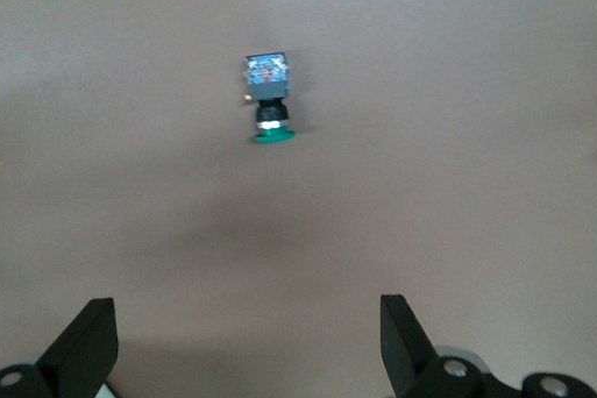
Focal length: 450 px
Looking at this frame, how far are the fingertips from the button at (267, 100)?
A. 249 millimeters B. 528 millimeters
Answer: A
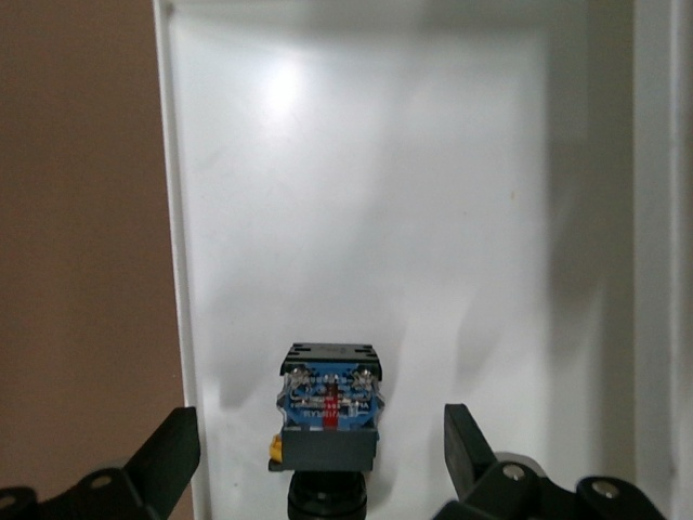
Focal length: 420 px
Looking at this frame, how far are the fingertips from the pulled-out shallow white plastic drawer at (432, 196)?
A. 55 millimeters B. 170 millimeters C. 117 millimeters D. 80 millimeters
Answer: C
